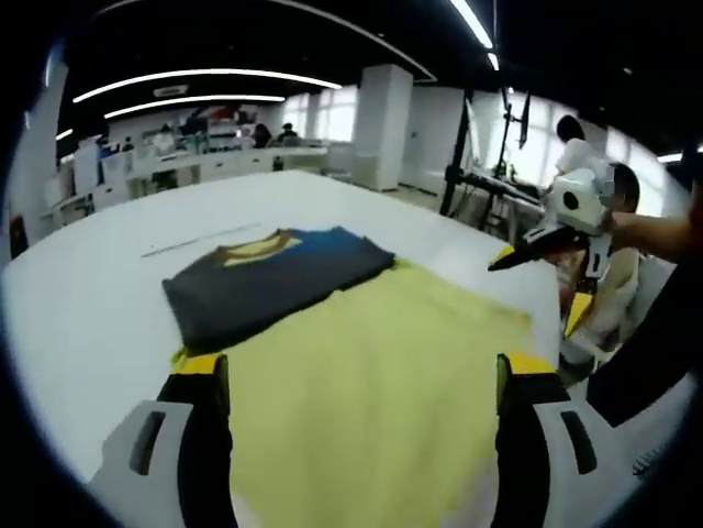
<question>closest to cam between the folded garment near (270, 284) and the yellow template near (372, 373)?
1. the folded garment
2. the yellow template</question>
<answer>2</answer>
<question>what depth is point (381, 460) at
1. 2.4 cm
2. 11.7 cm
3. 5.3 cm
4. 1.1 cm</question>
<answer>2</answer>
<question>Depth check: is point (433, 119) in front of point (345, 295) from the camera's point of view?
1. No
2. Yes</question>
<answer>1</answer>
